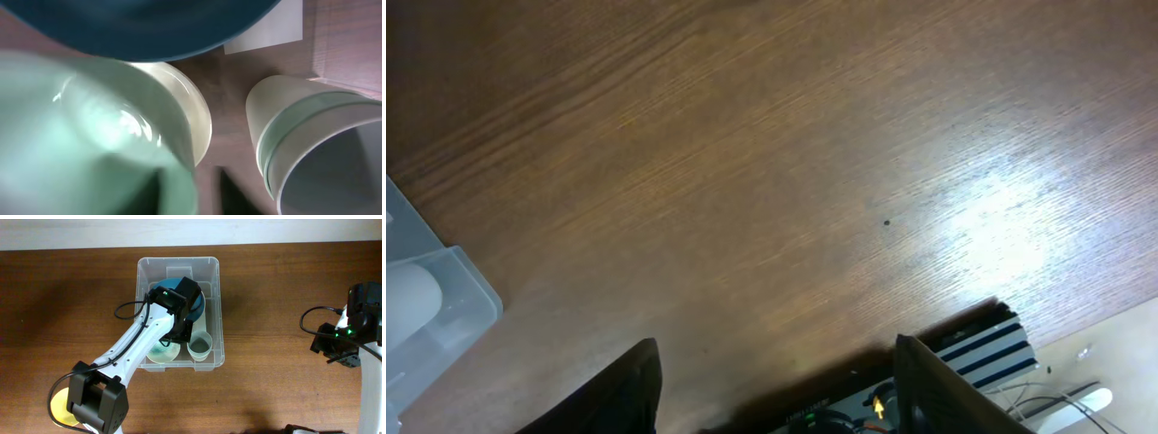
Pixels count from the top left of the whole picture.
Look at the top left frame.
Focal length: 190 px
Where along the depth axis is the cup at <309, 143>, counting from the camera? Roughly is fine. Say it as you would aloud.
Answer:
three inches
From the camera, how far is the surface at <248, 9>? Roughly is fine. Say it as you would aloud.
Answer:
five inches
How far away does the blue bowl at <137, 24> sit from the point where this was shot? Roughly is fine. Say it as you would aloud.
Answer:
six inches
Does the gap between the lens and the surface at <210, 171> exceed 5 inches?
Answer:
yes
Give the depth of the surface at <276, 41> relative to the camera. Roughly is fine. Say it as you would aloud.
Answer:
seven inches
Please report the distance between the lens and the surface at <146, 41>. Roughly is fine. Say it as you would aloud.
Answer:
five inches
